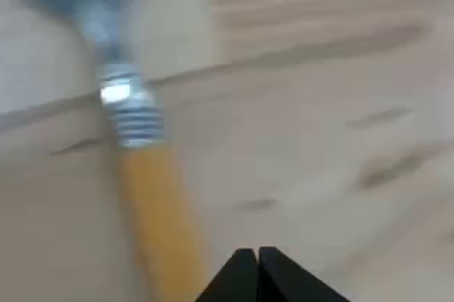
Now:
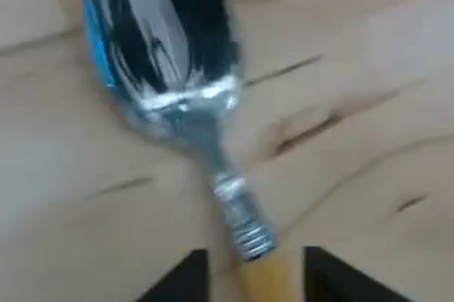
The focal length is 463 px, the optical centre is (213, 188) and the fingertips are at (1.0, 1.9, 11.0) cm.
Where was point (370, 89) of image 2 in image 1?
[439, 138]
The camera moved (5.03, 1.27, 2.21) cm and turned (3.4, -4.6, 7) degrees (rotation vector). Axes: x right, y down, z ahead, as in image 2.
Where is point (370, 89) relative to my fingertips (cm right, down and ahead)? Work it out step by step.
In image 1: (439, 138)
Lens distortion: small
Corrected for the turn = (439, 138) rotated by (-3.4, 4.6, -7) degrees = (479, 134)
Disparity in x = 479 − 370 = 109 px
Pixels from centre = 479 − 213 = 266 px
Depth = (focal length × move right − pixels from centre × move ahead) / disparity = (463 × 5.03 − 266 × 2.21) / 109 = (2328.89 − 587.86) / 109 = 1741.03 / 109 = 16.0 cm
Right of the camera = (x − centre x) × depth / focal length = (370 − 213) × 16.0 / 463 = 5.4 cm
Down from the camera = (y − centre y) × depth / focal length = (89 − 188) × 16.0 / 463 = -3.4 cm
Offset = (right, down, depth) − fingertips = (5.4, -3.4, 16.0) − (1.0, 1.9, 11.0) = (4.4, -5.3, 5.0) cm
Between the fingers? no
